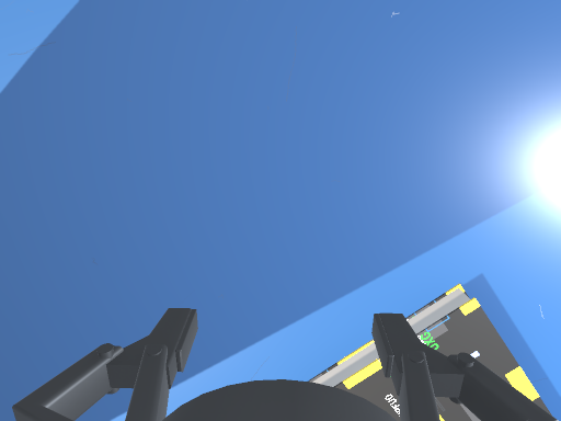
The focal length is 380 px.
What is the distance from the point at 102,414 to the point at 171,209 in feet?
0.46

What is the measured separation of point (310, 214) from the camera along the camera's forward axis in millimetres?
204

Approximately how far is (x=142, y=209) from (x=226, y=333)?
0.09 metres

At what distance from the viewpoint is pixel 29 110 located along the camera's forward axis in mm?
182

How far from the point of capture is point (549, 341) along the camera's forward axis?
0.771ft

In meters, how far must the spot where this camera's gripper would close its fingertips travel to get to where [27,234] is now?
0.15

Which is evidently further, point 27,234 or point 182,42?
point 27,234

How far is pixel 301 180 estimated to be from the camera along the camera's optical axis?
0.651 feet

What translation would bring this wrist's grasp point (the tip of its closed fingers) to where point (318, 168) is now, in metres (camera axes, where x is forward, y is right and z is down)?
(0.054, 0.018, -0.063)

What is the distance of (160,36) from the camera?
176 millimetres

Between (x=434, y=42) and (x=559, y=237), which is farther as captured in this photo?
(x=559, y=237)

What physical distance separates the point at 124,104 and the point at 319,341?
0.547ft

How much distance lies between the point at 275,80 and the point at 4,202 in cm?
14.9

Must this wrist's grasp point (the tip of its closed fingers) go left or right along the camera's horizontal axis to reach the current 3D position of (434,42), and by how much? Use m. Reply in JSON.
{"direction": "right", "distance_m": 0.072}

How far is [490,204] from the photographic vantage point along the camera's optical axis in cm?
20.8

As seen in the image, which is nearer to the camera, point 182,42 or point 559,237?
point 182,42

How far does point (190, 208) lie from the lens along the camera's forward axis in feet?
0.66

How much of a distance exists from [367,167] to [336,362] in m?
0.12

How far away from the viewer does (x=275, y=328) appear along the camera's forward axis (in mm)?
222

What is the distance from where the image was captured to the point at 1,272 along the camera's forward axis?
0.669 feet

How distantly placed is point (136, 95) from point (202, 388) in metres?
0.17

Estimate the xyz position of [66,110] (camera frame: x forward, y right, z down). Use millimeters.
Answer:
(183, -102, -48)

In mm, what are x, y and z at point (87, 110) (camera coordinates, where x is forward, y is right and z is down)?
(183, -92, -48)

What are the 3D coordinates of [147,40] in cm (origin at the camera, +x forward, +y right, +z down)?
(17.6, -6.1, -7.8)
